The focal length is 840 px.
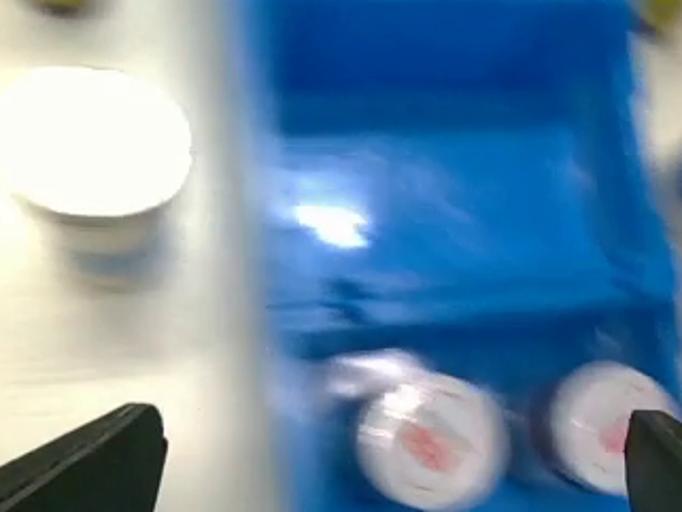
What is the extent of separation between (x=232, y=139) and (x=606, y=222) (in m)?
0.226

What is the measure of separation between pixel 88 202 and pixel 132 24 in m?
0.210

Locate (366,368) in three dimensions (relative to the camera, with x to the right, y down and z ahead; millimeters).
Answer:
(14, 61, 452)

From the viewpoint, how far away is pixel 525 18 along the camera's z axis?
42.7 cm

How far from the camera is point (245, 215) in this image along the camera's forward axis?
47.2cm

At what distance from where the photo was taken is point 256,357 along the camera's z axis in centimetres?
45.6

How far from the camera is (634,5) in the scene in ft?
1.390

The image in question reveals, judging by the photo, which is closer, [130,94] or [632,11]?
[130,94]

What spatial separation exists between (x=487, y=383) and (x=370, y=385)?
0.070 metres

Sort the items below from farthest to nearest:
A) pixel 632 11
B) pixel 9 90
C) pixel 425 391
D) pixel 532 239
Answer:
pixel 532 239, pixel 9 90, pixel 632 11, pixel 425 391

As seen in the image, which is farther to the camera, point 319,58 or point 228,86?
point 228,86

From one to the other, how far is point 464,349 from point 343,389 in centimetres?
7.5

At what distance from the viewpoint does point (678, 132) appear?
540 mm

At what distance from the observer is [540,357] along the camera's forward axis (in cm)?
48.3

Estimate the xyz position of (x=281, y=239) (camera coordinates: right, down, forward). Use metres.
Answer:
(-0.024, -0.007, 0.361)

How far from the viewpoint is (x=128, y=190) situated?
311mm

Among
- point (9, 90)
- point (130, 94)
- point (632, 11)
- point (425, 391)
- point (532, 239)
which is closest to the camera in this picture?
point (130, 94)

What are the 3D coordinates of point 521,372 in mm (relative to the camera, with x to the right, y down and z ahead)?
(106, 68, 478)

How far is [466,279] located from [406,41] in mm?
140

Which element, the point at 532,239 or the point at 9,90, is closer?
the point at 9,90

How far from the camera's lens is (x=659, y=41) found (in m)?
0.552

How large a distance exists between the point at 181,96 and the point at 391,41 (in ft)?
0.405

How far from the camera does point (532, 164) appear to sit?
1.673 feet
